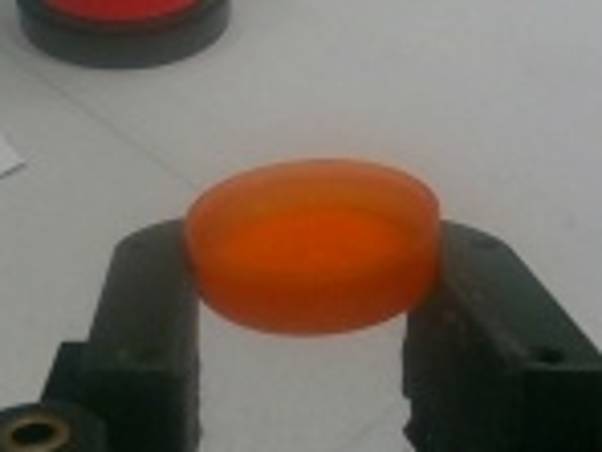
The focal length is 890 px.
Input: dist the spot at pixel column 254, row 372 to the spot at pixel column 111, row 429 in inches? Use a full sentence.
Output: The spot at pixel column 111, row 429 lies at a distance from the spot at pixel column 254, row 372 of about 4 inches.
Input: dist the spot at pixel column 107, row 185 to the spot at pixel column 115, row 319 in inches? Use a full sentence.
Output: The spot at pixel column 115, row 319 lies at a distance from the spot at pixel column 107, row 185 of about 6 inches.
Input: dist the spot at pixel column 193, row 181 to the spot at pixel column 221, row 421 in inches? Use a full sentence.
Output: The spot at pixel column 221, row 421 lies at a distance from the spot at pixel column 193, row 181 of about 3 inches.
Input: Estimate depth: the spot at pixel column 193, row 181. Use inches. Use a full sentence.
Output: Along the camera's viewing axis, the spot at pixel column 193, row 181 is 9 inches out.
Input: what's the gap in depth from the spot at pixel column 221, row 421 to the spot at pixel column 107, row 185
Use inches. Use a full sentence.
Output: How much farther the spot at pixel column 107, row 185 is than the spot at pixel column 221, row 421 from the camera: 2 inches.
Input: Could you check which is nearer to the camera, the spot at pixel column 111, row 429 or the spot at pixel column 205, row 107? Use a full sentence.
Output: Of the two, the spot at pixel column 111, row 429 and the spot at pixel column 205, row 107, the one nearest the camera is the spot at pixel column 111, row 429.
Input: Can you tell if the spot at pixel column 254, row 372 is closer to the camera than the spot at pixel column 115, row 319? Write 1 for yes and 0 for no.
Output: 0
